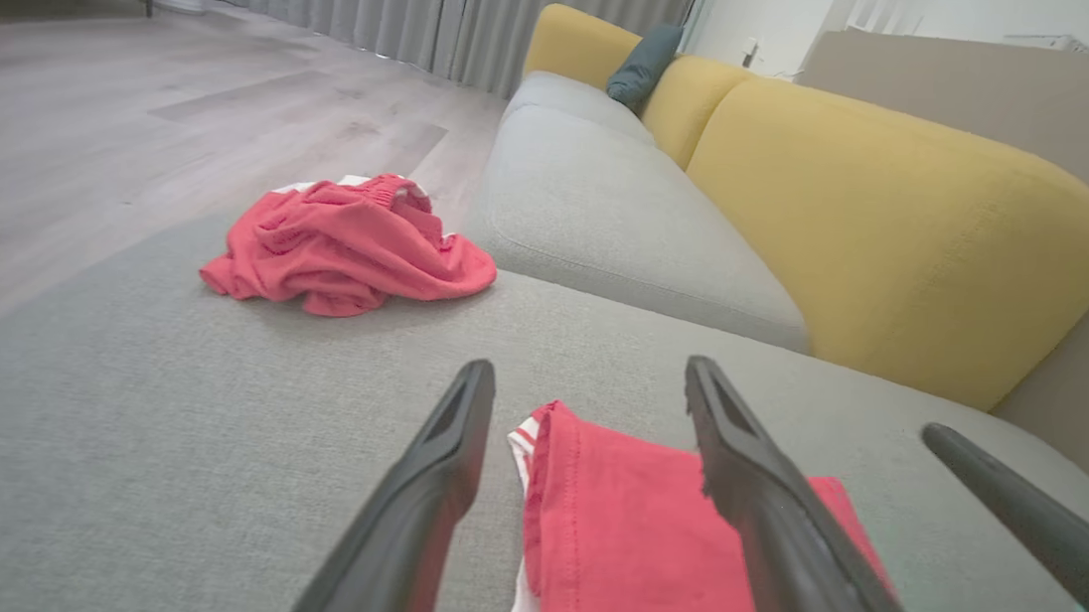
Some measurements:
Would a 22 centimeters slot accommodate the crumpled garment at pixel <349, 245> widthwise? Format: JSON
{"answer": true}
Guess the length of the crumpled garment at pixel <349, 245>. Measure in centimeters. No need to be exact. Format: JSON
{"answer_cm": 18}
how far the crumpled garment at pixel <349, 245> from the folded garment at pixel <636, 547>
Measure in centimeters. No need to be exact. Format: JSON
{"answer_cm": 25}
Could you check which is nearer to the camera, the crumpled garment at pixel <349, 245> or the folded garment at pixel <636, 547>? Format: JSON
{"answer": "folded garment"}
